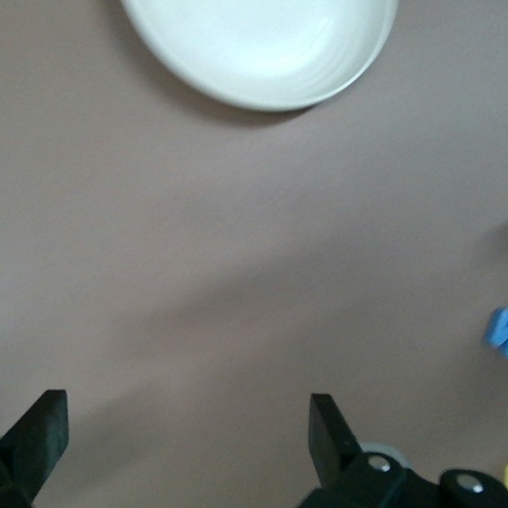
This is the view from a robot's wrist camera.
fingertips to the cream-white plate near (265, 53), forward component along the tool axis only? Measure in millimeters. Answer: ~145 millimeters.
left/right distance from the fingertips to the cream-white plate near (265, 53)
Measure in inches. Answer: 2 inches right.
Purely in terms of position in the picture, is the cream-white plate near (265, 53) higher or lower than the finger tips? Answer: Higher.
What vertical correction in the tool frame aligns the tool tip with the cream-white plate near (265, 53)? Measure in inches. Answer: 8 inches up.
